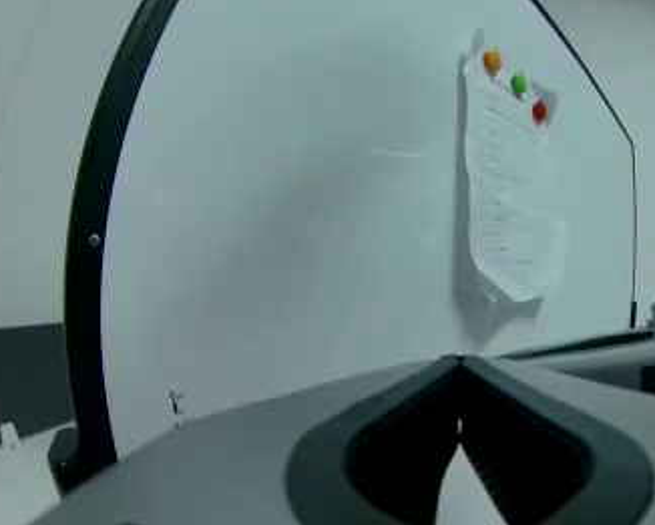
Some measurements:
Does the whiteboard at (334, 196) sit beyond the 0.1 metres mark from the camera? Yes
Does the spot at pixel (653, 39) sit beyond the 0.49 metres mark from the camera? Yes
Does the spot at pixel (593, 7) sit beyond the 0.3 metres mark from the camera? Yes
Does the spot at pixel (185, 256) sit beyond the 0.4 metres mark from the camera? No
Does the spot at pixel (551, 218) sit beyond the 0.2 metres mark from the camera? Yes
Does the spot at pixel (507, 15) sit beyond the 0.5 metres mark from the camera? No
